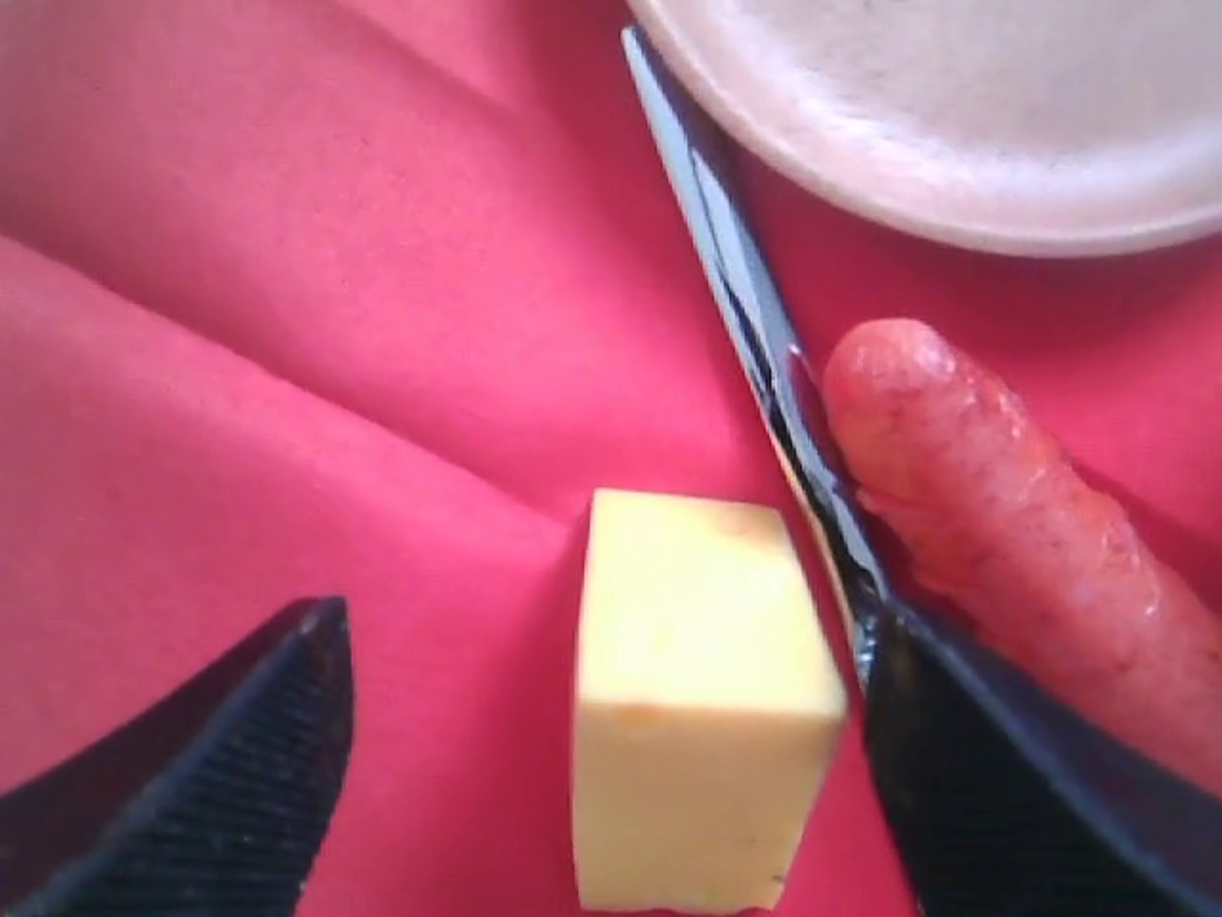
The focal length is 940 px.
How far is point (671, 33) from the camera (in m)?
0.142
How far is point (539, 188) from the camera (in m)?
0.157
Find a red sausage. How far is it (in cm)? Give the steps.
Pixel: (1041, 558)
Endpoints: (972, 622), (1106, 497)
Size in pixels = √((1106 − 972)² + (622 − 497)²) = 183 px
Real size ≈ 2.7 cm
Distance from the camera = focal length × real size ÷ size in pixels = 940 × 2.7 ÷ 183 = 13.9 cm
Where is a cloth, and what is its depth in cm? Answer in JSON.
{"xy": [354, 297], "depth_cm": 15.7}
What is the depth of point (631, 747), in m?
0.121
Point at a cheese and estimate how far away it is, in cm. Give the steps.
Pixel: (711, 688)
Endpoints: (576, 699), (845, 713)
Size in pixels = √((845 − 576)² + (713 − 699)²) = 269 px
Real size ≈ 3.4 cm
Distance from the camera = focal length × real size ÷ size in pixels = 940 × 3.4 ÷ 269 = 11.9 cm
